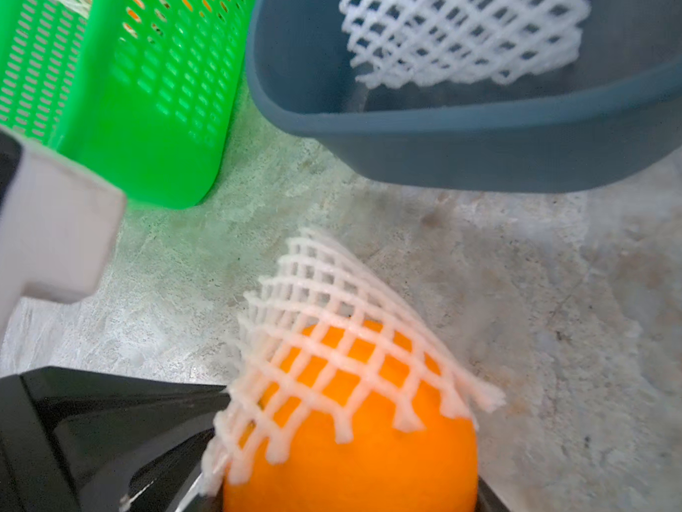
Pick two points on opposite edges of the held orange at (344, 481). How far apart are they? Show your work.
Actual size ≈ 5.3 cm
Edge pixels: (247, 481), (476, 481)
Size in pixels = 476 - 247 = 229 px
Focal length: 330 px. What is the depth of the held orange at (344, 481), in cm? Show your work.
Distance = focal length × actual size / size in pixels = 330 × 5.3 / 229 = 7.6 cm
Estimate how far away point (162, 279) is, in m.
0.27
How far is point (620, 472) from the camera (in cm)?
10.8
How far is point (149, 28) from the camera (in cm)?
18.1
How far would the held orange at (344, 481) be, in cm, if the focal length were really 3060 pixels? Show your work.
Distance = focal length × actual size / size in pixels = 3060 × 5.3 / 229 = 70.8 cm
